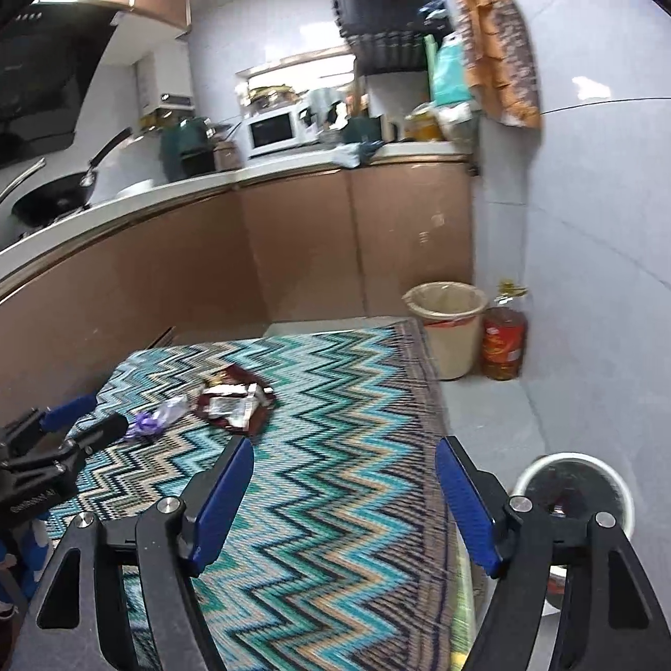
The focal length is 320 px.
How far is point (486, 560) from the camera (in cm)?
6.2
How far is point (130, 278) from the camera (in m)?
0.623
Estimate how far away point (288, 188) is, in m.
1.074
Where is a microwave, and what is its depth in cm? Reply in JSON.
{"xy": [272, 132], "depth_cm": 135.8}
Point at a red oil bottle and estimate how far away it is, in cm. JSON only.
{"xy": [505, 341], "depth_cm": 95.7}
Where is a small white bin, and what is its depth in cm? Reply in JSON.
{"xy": [574, 498], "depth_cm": 46.2}
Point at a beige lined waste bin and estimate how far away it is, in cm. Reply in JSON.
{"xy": [448, 331], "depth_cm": 95.0}
